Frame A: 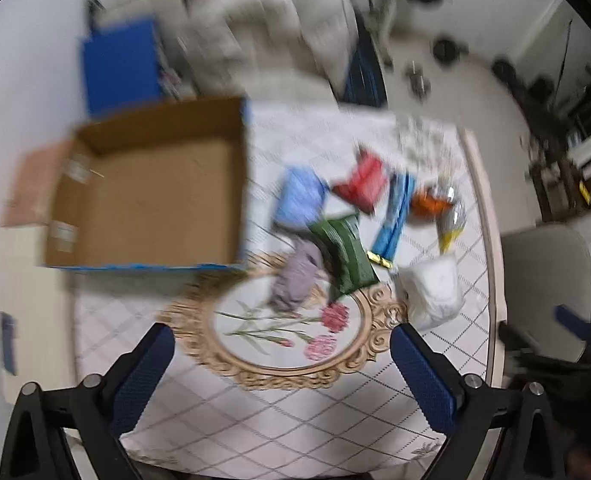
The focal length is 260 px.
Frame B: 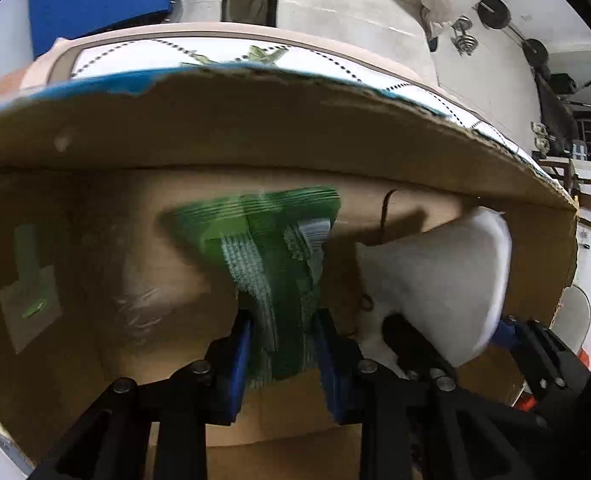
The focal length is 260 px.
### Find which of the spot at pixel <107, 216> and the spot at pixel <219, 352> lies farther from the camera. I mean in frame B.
the spot at pixel <107, 216>

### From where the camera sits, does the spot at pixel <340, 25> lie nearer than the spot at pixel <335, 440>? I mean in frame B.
no

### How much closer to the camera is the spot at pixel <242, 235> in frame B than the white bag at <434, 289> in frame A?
23.5 cm

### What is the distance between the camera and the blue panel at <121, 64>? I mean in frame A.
60.4 cm

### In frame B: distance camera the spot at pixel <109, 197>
11.8 cm

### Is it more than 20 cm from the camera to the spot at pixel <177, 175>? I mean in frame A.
yes

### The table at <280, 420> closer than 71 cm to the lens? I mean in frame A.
yes

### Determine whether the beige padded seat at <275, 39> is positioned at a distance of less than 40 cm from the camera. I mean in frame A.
no

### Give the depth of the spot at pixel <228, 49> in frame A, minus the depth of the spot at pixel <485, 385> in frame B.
48.7 cm

